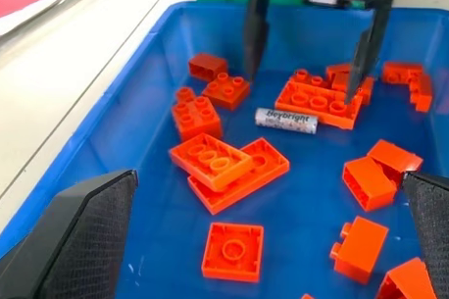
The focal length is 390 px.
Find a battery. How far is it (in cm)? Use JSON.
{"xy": [270, 118], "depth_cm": 27.5}
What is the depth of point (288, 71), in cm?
33.1
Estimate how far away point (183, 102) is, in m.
0.29
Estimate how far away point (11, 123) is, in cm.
32.7
